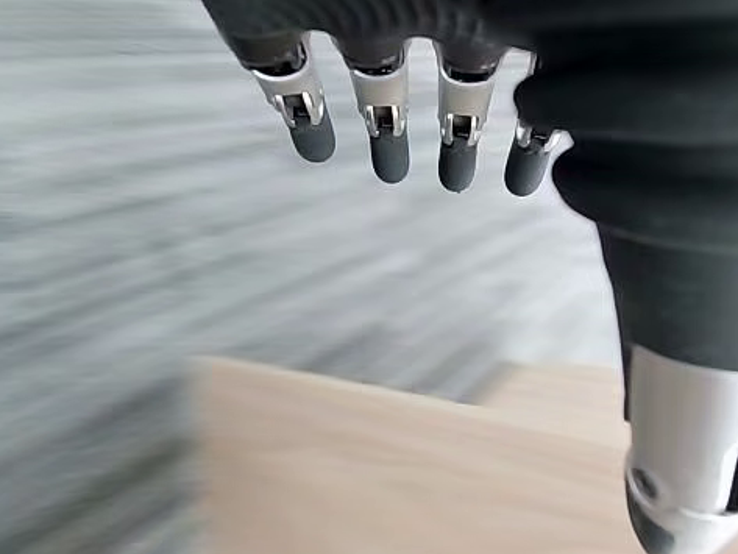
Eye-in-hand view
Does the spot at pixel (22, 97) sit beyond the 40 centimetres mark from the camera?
Yes.

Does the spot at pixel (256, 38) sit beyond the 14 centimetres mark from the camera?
No.

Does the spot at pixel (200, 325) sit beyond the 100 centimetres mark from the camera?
No.

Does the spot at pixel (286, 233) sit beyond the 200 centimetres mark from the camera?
No.

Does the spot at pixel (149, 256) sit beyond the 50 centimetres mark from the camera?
Yes.

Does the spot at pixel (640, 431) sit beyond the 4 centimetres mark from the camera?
Yes.

